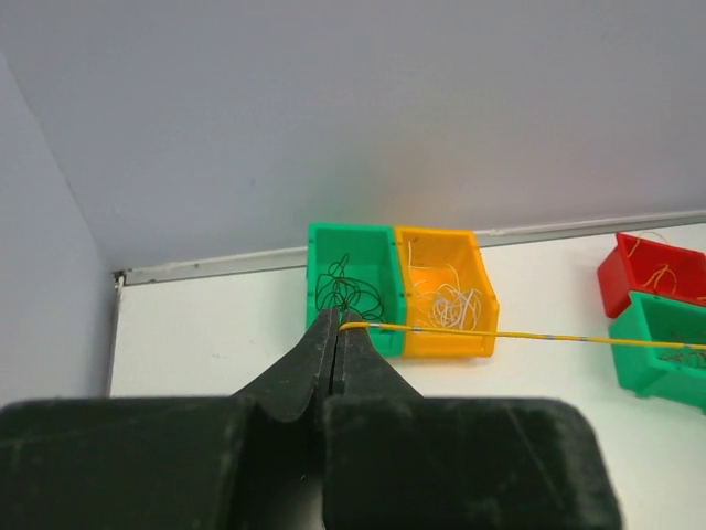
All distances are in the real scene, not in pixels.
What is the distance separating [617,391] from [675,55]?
0.460 meters

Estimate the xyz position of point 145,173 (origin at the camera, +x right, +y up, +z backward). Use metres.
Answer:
(-0.256, 0.118, -0.520)

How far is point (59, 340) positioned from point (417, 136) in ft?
1.580

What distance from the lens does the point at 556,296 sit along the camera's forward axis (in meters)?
0.673

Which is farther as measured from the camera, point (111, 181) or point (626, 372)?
point (626, 372)

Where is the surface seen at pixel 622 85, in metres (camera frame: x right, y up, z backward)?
(0.372, 0.259, -0.597)

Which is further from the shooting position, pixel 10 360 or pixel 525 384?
pixel 525 384

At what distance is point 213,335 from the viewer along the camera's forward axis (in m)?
0.557

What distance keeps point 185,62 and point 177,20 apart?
0.131 ft

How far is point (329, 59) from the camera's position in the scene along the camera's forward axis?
0.471 m

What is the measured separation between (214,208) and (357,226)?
198 mm

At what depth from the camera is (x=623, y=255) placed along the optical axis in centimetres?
63.8

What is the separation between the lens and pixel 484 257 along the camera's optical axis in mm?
710

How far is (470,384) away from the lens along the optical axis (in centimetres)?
55.5

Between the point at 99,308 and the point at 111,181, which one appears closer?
the point at 111,181

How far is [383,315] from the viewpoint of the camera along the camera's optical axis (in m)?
0.592

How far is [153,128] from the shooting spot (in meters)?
0.481

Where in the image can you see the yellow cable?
[530, 336]
